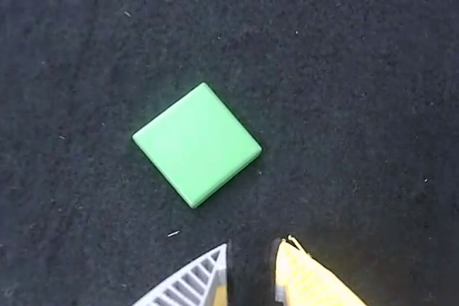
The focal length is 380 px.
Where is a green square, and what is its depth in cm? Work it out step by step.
Pixel: (196, 144)
Edges: (167, 108), (228, 180)
Span in pixels = √((228 - 167)² + (180 - 108)²) = 94 px
Physical span ≈ 3.4 cm
Distance = focal length × physical span / span in pixels = 380 × 3.4 / 94 = 13.7 cm
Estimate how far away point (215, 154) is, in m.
0.139
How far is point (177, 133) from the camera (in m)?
0.139
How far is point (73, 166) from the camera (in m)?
0.142
